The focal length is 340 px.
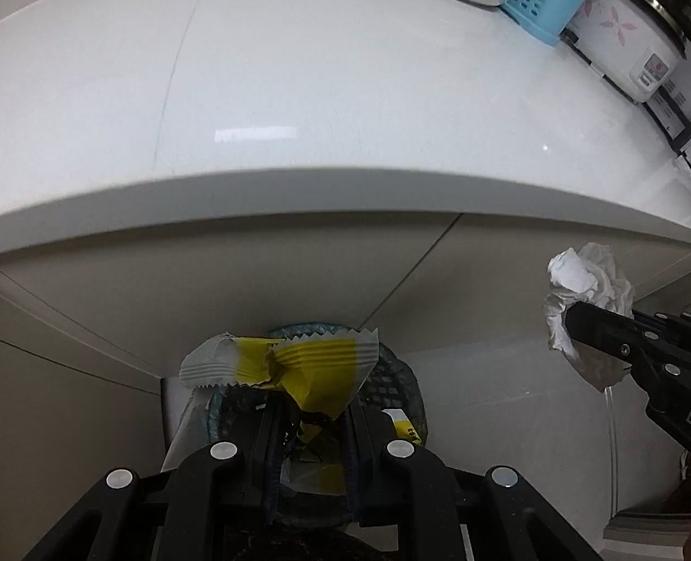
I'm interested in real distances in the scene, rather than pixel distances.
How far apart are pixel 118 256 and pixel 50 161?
117 millimetres

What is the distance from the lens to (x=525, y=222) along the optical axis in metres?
0.28

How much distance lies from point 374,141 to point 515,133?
0.384ft

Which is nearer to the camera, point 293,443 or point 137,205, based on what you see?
point 293,443

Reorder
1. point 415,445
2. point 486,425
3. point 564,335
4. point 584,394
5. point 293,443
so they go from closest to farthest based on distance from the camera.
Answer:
point 415,445, point 293,443, point 564,335, point 486,425, point 584,394

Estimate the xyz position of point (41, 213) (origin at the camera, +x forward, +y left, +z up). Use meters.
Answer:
(0.129, 0.163, 0.042)

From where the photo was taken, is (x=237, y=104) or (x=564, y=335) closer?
(x=564, y=335)

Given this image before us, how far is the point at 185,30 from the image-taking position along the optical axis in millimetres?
189

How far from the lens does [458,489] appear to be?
0.219 ft

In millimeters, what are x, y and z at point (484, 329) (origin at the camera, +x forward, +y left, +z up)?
(677, -295, -98)

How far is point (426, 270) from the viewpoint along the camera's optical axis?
13.91 inches

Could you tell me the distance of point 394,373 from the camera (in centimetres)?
44.7

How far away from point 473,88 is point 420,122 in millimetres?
85

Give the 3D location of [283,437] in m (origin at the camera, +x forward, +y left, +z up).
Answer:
(0.088, 0.017, -0.044)

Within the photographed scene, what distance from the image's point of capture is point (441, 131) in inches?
7.08

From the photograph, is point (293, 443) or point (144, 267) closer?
point (293, 443)

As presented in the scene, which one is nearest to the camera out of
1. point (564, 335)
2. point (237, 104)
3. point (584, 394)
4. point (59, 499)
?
point (564, 335)

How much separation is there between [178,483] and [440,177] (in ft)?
0.58

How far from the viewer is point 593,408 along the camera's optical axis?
102.4 cm

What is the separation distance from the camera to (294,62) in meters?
0.18

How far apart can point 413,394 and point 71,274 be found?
0.42 m

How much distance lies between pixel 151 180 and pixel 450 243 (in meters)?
0.25

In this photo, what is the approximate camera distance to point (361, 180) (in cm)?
17.1
